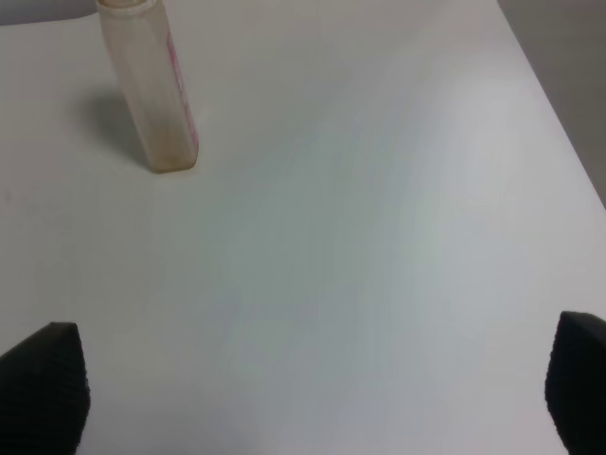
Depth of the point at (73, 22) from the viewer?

605 mm

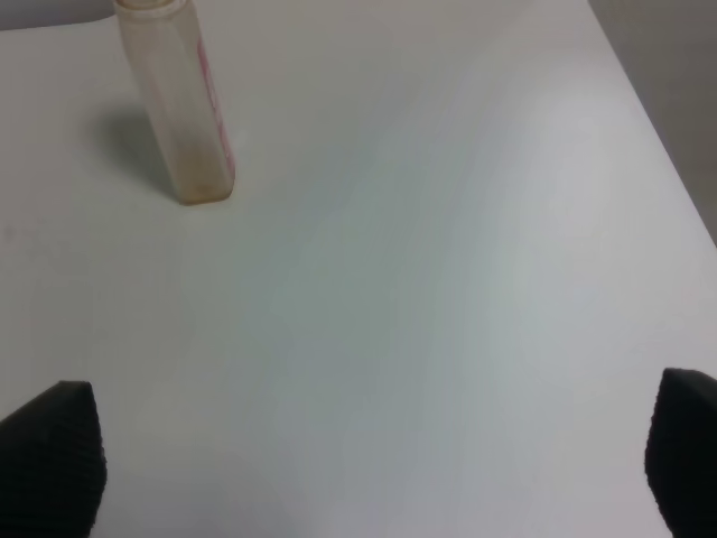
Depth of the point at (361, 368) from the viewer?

382 mm

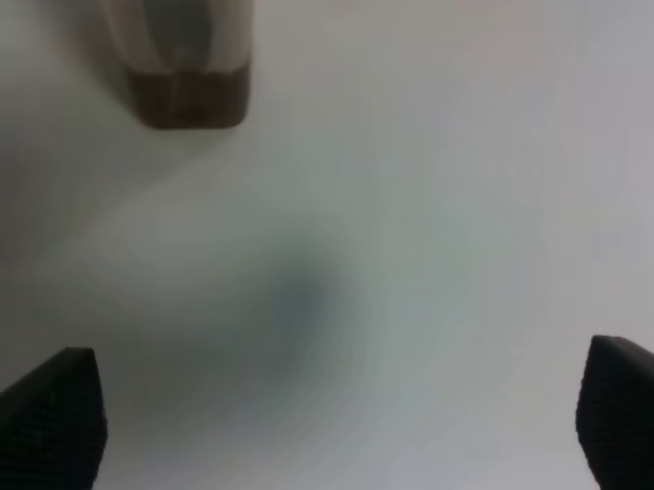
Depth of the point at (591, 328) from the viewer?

210 mm

